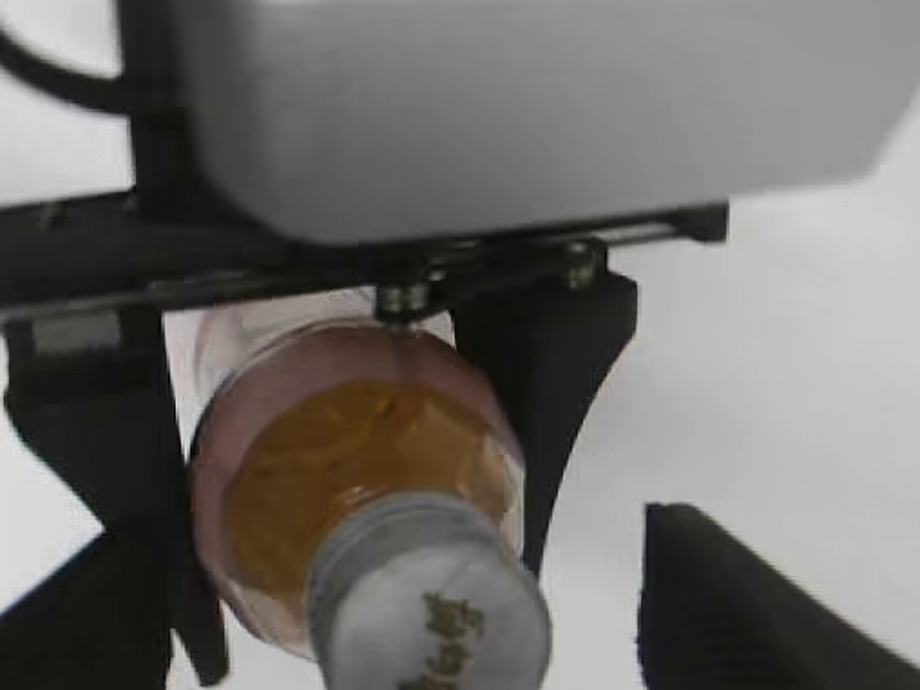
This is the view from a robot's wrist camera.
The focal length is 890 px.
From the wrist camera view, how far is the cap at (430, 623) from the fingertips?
approx. 16 millimeters
